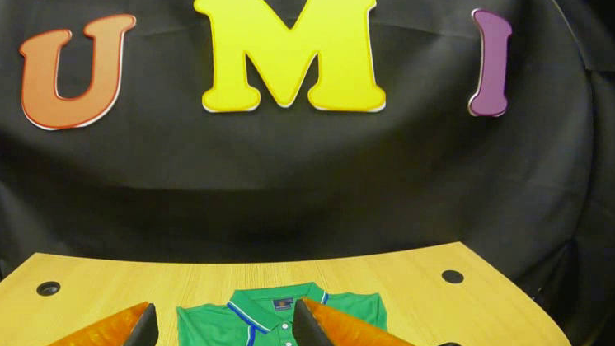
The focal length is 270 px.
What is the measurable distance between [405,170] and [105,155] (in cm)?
74.2

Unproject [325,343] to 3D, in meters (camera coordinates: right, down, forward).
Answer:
(0.015, 0.083, 0.095)

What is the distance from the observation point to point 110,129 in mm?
459

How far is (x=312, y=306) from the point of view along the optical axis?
0.134m

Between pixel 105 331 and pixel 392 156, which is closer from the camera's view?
pixel 105 331

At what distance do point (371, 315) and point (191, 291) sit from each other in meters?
0.373

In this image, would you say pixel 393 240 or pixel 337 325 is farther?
pixel 393 240

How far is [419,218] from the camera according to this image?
0.727 meters

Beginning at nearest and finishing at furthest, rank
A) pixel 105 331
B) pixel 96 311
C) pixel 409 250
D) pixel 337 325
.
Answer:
pixel 105 331 < pixel 337 325 < pixel 96 311 < pixel 409 250

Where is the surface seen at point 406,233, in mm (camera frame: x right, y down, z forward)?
(304, 185, 729)

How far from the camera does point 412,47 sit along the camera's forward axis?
63.5cm

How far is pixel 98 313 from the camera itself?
1.019 feet

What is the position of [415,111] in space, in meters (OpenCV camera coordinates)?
(0.296, -0.186, 0.649)

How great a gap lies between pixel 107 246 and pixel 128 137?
339 millimetres

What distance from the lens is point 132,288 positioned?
0.422m

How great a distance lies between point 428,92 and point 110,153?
81.0cm

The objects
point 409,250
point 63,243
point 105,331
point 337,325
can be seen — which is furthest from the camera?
point 409,250

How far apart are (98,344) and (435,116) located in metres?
0.794

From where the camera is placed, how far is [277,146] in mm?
585

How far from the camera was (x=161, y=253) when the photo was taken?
21.84 inches

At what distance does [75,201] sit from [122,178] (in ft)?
0.564

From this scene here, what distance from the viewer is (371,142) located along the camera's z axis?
2.112 ft

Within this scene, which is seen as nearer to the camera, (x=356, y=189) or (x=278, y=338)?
(x=278, y=338)
